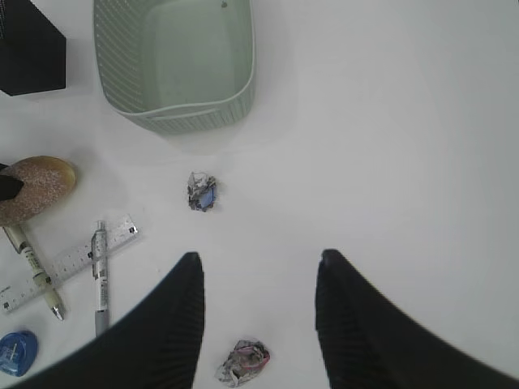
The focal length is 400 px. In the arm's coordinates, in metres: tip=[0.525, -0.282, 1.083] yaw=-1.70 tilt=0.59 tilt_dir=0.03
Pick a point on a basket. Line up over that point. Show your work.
Basket: at (177, 58)
Going straight down, the gripper lands at: (282, 246)
Offset right in the image: about -0.123 m
Offset up in the image: about 0.227 m
Image right, in the arm's axes = (cos(yaw), sin(yaw)) = (cos(-1.70), sin(-1.70)) = (-0.129, -0.992)
Image up, in the arm's axes = (-sin(yaw), cos(yaw)) = (0.992, -0.129)
Move = offset right * image right + offset up * image up = -0.123 * (-0.129, -0.992) + 0.227 * (0.992, -0.129) = (0.241, 0.093) m
New position = tip + move = (0.525, -0.282) + (0.241, 0.093) = (0.766, -0.189) m
Distance to move = sqrt(0.241^2 + 0.093^2) = 0.258 m
Lined up to begin with (within 0.02 m)? 0.258 >= 0.02, so no
